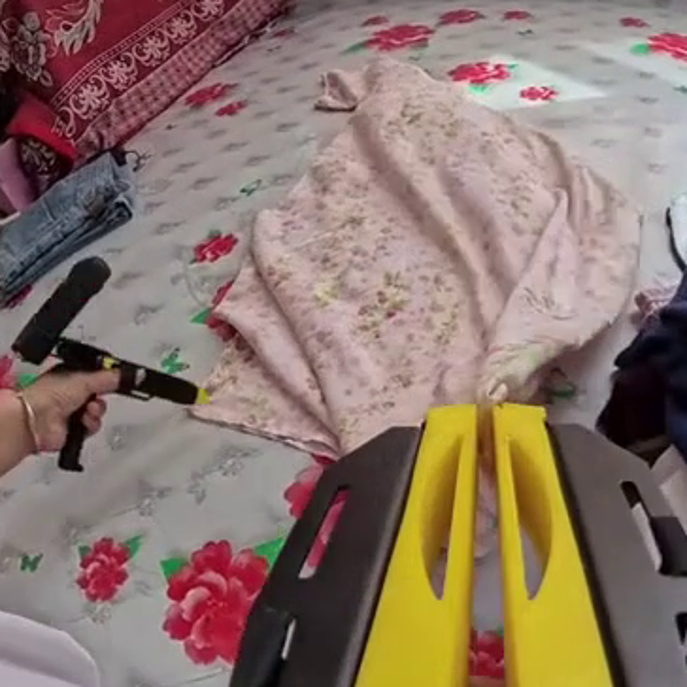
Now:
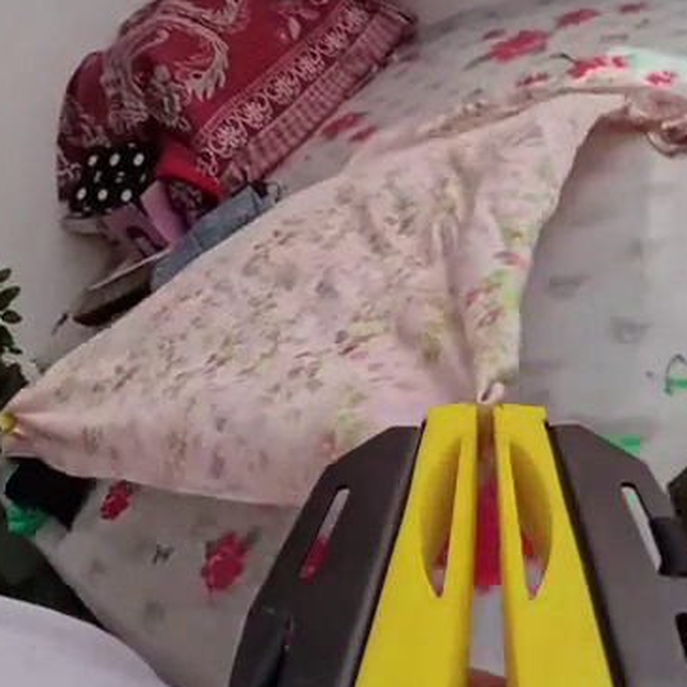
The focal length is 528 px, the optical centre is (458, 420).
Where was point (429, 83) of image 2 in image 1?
[304, 63]
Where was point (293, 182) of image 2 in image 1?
[156, 151]
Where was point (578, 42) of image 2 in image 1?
[459, 43]
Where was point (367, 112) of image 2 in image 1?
[236, 85]
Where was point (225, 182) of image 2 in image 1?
[81, 145]
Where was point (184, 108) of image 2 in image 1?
[48, 61]
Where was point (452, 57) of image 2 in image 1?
[330, 39]
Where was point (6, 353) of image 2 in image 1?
out of view
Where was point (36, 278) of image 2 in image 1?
out of view
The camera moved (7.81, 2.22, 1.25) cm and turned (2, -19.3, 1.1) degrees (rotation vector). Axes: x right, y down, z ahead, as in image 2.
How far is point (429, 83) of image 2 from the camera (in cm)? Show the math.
Same point in image 1: (304, 63)
Lens distortion: too large to triangulate
Depth by eye: about 133.0 cm
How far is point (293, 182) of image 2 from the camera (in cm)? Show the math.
Same point in image 1: (156, 151)
Lens distortion: too large to triangulate
Depth by eye: about 127.6 cm
